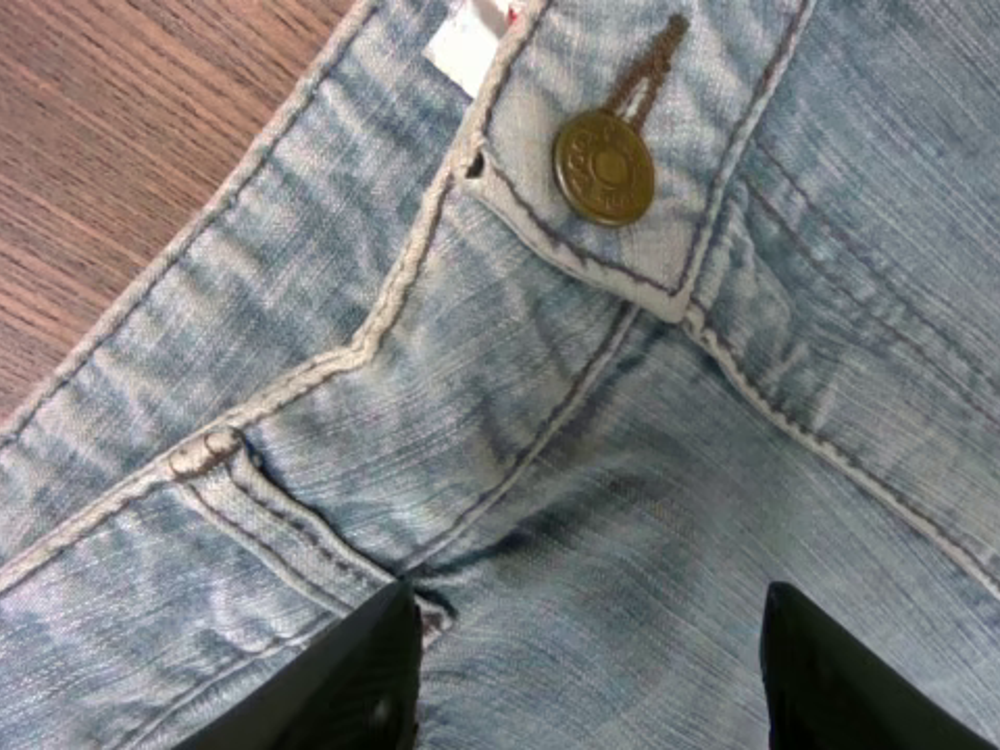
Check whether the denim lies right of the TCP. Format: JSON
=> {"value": true}
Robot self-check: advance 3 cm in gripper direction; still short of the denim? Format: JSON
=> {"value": true}
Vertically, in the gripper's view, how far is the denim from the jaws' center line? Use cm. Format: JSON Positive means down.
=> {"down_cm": -0.1}
